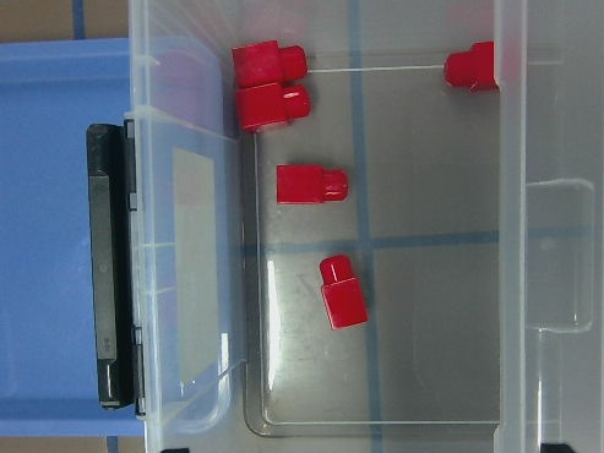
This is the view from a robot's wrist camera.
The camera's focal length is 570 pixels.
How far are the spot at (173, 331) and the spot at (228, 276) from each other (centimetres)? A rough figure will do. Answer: 11
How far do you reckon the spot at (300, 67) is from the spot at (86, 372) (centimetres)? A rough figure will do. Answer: 32
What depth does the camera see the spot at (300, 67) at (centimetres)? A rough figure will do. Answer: 46
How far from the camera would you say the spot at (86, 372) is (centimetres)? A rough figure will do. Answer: 50
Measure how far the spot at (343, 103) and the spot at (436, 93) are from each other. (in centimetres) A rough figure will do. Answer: 8
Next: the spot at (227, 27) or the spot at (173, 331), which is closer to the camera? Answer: spot at (173, 331)
